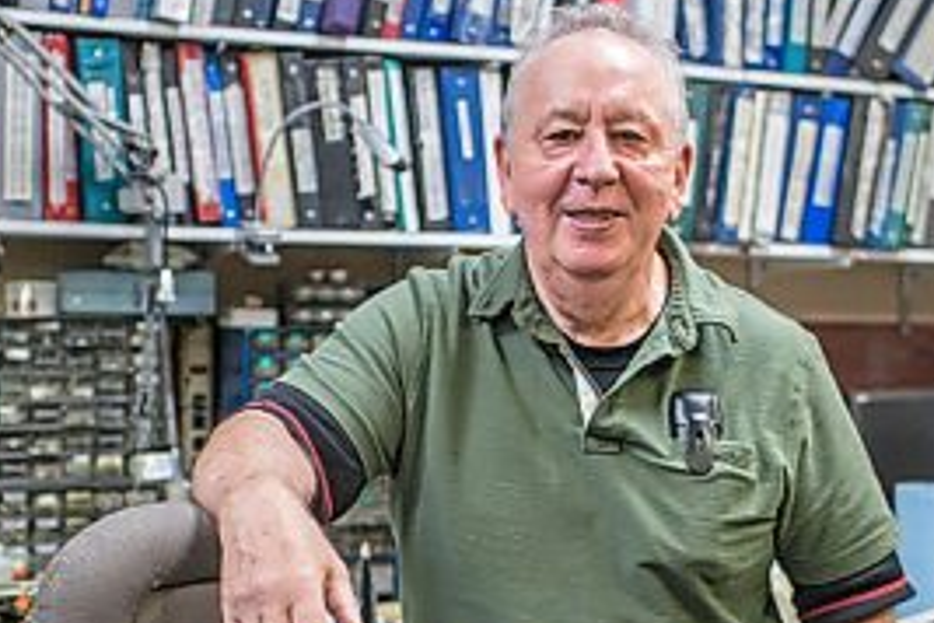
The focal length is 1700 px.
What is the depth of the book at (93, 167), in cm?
257.4
